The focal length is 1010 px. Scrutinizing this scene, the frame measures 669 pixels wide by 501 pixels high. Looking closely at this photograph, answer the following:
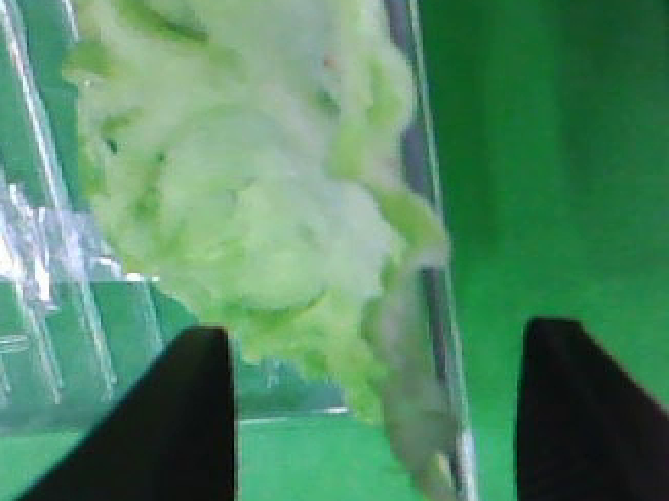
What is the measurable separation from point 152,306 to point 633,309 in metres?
0.089

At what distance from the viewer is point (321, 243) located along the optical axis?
175mm

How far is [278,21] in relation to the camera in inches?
6.15

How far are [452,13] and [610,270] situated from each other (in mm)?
55

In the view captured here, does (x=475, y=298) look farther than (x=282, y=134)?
Yes

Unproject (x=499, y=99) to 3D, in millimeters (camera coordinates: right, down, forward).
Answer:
(28, -26, 171)

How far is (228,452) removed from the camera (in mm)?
120

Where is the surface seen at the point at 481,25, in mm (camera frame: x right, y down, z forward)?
(25, -37, 166)

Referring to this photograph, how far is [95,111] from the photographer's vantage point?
0.574 feet

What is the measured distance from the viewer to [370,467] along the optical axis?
0.681 ft

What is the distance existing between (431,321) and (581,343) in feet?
0.269

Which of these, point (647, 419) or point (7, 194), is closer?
point (647, 419)

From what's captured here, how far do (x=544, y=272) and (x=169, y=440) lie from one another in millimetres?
107

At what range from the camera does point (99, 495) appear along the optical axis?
84mm

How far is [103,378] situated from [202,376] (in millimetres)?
106

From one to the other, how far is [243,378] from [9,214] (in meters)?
0.054

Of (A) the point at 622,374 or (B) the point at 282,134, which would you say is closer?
(A) the point at 622,374

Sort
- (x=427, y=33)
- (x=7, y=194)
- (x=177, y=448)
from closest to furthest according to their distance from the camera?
(x=177, y=448) < (x=427, y=33) < (x=7, y=194)

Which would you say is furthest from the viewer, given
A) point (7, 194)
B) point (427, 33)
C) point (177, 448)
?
point (7, 194)

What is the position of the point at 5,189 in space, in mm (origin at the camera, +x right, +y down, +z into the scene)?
(-60, -11, 188)

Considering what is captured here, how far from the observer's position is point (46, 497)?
0.085 m

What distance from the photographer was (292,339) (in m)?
0.184

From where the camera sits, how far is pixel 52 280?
0.643 ft
